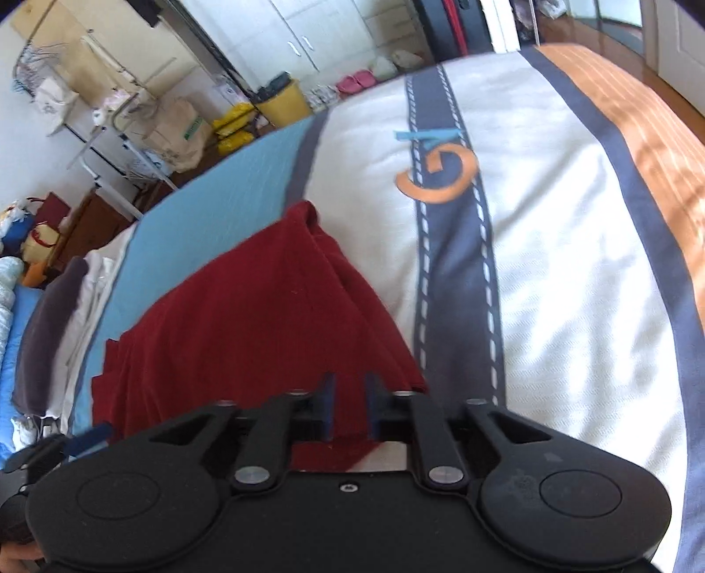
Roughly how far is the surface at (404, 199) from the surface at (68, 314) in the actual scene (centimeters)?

About 70.4cm

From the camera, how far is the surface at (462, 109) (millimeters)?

About 310mm

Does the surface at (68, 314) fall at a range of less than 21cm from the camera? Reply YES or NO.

NO

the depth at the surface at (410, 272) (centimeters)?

About 24.5cm

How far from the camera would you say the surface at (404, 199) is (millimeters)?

About 282mm

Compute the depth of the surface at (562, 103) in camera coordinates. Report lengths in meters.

About 0.247m

